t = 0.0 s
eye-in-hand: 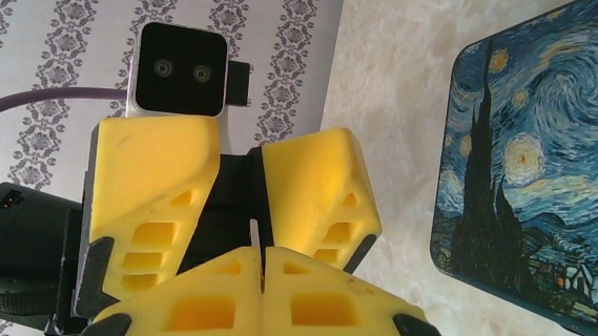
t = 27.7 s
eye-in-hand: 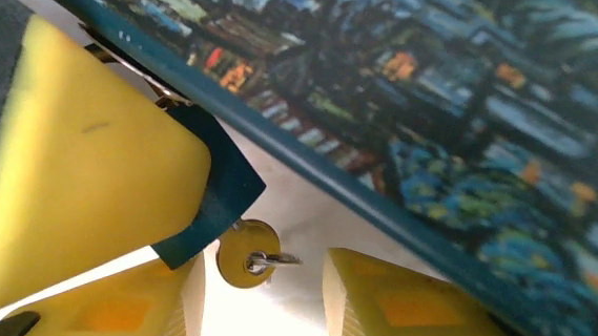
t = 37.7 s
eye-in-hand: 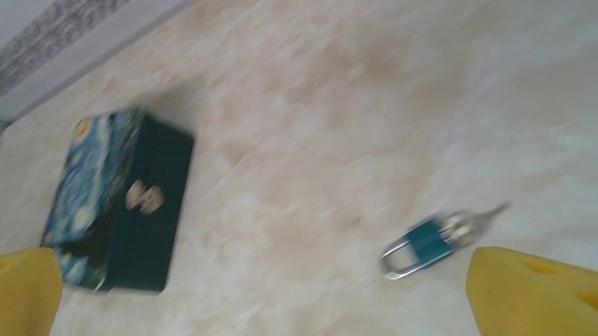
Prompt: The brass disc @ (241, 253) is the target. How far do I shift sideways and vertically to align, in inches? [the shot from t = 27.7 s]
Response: Shift 0.2 inches left and 0.1 inches up.

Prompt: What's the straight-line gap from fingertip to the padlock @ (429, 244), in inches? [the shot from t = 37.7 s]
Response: Close to 8.3 inches.

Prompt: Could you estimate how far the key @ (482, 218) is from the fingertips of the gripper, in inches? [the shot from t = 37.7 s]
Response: It's 8.7 inches.

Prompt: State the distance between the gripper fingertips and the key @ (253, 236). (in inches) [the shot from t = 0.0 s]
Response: 3.1 inches in a straight line.

